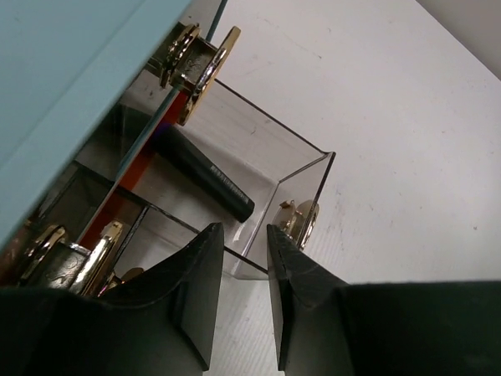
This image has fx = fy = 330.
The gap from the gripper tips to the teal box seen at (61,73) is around 10 centimeters.
